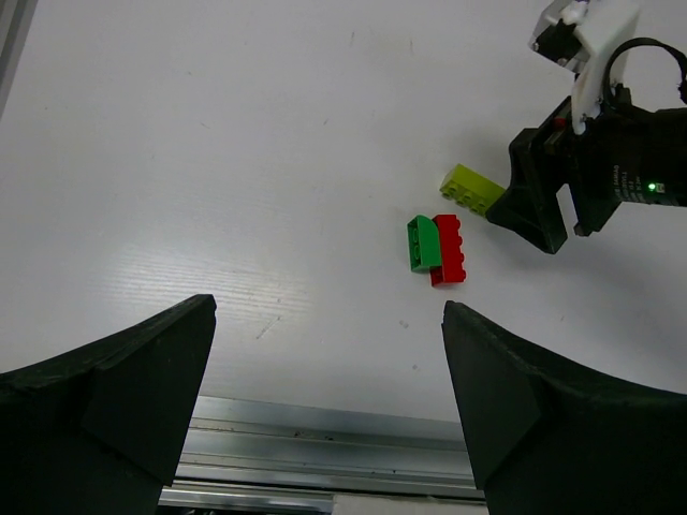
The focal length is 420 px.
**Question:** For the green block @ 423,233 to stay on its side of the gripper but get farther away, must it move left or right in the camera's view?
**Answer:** right

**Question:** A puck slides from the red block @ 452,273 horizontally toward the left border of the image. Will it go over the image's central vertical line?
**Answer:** yes

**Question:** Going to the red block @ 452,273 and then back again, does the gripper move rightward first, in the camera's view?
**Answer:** yes

